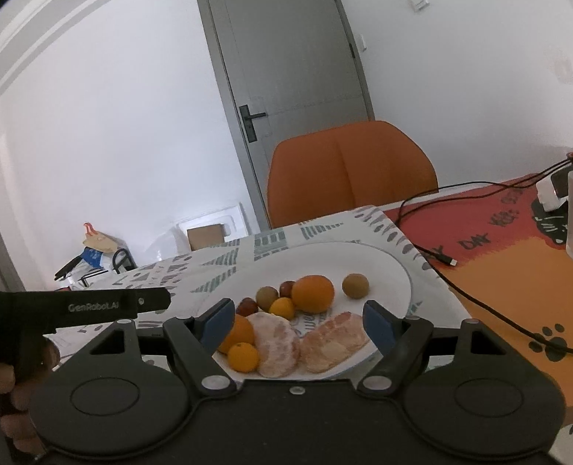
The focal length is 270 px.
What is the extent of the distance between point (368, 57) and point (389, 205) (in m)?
1.307

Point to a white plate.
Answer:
[385,274]

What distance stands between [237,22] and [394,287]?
5.982 feet

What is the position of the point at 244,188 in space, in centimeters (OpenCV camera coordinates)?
(-26.8, -28.0, 174.0)

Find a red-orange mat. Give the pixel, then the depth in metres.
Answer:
[510, 245], 0.273 metres

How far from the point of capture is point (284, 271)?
0.330m

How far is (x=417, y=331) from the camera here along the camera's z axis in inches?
3.11

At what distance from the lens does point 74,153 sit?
5.098 ft

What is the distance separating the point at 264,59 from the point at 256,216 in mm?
1023

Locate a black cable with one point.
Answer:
(474, 300)

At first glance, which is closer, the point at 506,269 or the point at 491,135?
the point at 506,269

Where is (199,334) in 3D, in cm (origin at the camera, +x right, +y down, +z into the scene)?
(-3.4, 3.9, 9.8)

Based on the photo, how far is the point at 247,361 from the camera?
0.199 meters

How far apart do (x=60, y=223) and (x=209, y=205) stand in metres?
1.378

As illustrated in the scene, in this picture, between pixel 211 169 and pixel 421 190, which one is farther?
pixel 211 169

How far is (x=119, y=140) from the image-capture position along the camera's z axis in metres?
1.569

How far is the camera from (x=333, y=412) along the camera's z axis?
46 mm

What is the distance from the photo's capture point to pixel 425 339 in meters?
0.073

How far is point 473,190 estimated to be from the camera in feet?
1.541

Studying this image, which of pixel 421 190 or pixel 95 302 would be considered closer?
pixel 95 302
